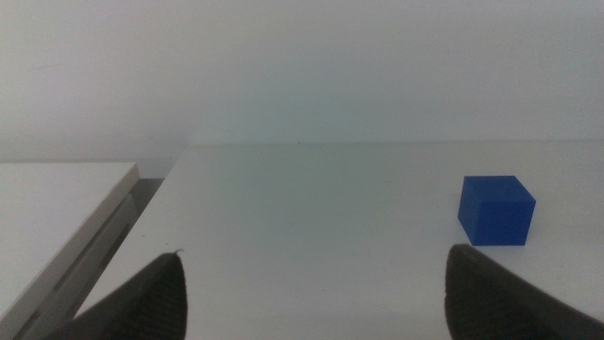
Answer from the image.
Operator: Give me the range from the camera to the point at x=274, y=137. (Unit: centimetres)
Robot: 64.4 cm
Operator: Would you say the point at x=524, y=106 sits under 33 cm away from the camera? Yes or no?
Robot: no
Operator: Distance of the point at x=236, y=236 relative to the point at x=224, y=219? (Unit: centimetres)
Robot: 3.7 cm
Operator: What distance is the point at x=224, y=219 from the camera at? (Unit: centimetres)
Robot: 47.2 cm
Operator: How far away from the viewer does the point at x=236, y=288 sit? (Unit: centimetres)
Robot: 37.6 cm
